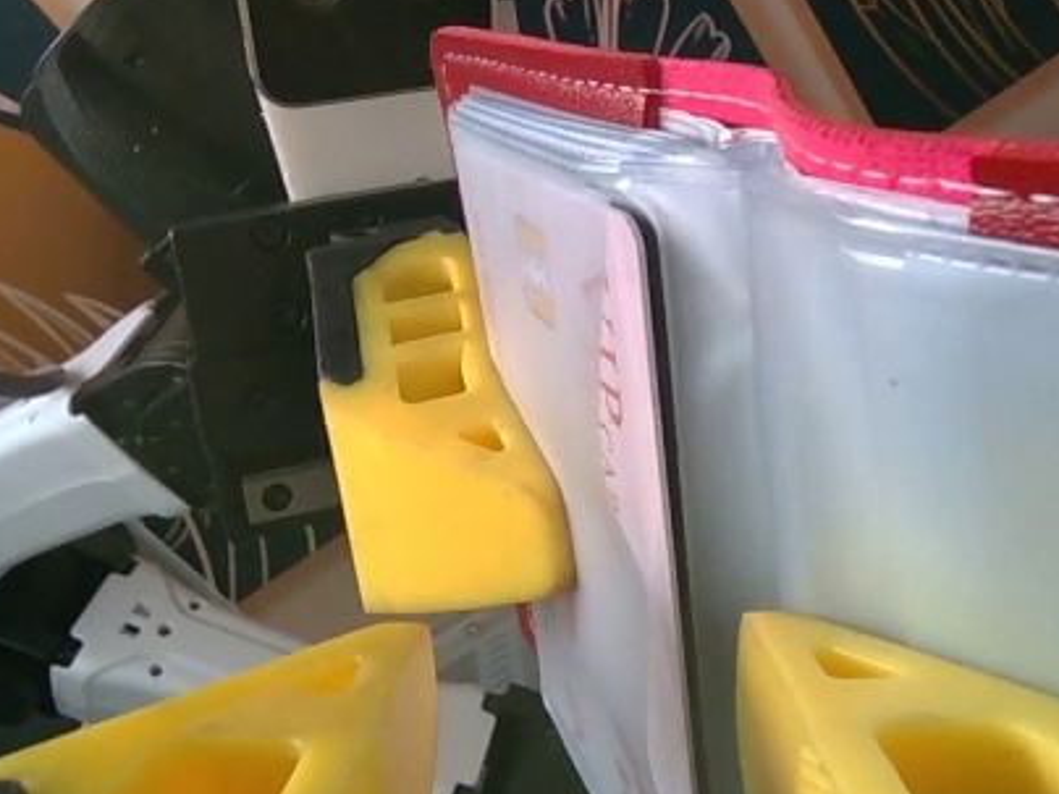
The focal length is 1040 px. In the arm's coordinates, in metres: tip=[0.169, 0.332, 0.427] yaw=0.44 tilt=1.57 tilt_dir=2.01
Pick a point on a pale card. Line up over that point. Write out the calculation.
Pale card: pixel (604, 410)
Where the gripper would land: (669, 766)
Gap right in the picture ≈ 0.011 m (measured in the arm's xy plane; from this camera angle, the point appears left of the landing spot)
Gap up in the picture ≈ 0.018 m
Picture right, in the arm's axes = (cos(yaw), sin(yaw)) = (cos(0.44), sin(0.44)) = (0.905, 0.426)
Picture up, in the arm's axes = (-sin(yaw), cos(yaw)) = (-0.426, 0.905)
Move = gap right × picture right + gap up × picture up = 0.011 × (0.905, 0.426) + 0.018 × (-0.426, 0.905) = (0.002, 0.021) m
New position = tip + move = (0.169, 0.332) + (0.002, 0.021) = (0.171, 0.353) m
Distance to move = √(0.002² + 0.021²) = 0.021 m
Lined up before the move (within 0.02 m)? 0.021 ≥ 0.02, so no
